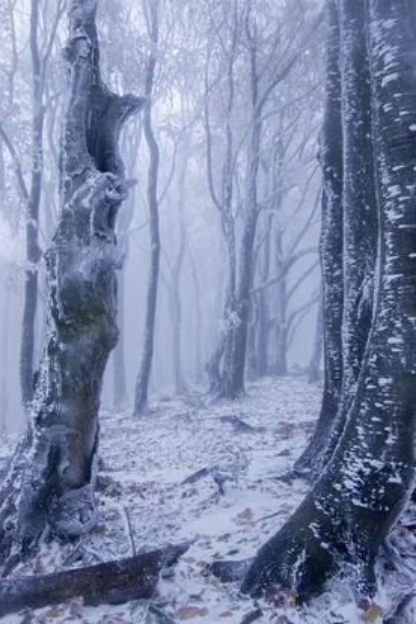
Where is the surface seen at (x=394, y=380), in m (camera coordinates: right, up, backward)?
(1.29, -0.46, -3.19)

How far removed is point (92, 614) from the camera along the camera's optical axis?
135 inches

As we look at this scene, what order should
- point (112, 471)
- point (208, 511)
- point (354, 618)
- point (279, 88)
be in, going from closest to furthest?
point (354, 618)
point (208, 511)
point (112, 471)
point (279, 88)

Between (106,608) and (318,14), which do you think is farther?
(318,14)

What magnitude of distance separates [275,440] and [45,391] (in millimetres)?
4749

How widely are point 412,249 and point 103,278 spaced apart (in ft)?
9.19

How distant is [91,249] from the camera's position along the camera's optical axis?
4.30 meters

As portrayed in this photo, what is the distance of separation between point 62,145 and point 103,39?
9693mm

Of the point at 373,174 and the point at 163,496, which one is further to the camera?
the point at 163,496

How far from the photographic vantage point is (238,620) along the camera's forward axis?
3.20 m

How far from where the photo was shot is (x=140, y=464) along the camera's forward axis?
24.6 feet

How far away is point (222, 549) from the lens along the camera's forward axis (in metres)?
4.18

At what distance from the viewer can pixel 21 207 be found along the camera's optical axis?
13001 millimetres

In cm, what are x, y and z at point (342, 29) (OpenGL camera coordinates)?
(142, 298, -426)

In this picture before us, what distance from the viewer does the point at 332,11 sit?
5449mm

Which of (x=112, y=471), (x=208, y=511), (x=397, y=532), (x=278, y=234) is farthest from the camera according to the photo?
(x=278, y=234)

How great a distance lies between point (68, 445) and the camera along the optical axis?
14.2 feet

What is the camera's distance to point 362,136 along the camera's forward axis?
164 inches

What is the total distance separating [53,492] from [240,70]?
13796mm

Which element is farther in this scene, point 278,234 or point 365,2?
point 278,234

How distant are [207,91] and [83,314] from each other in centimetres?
1156

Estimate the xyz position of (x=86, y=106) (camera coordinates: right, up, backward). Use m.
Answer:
(-1.40, 2.39, -4.58)

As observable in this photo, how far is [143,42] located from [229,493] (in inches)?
485
